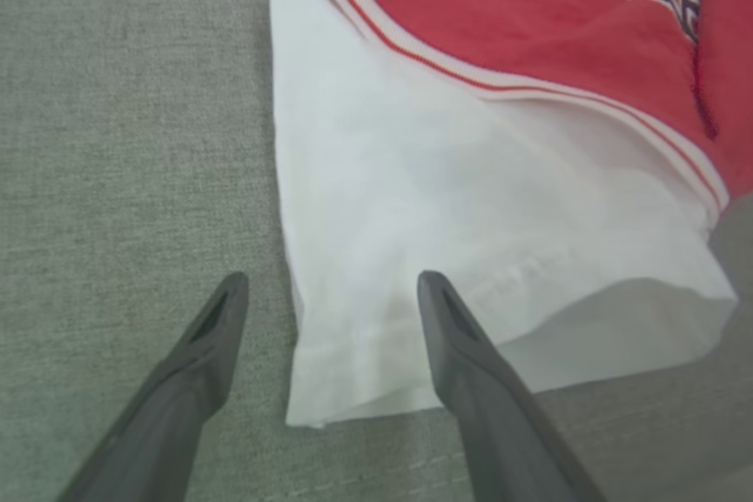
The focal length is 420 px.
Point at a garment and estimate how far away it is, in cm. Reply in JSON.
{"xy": [515, 196], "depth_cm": 11.9}
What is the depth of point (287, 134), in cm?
12.1
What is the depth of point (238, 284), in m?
0.097
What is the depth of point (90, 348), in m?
0.098
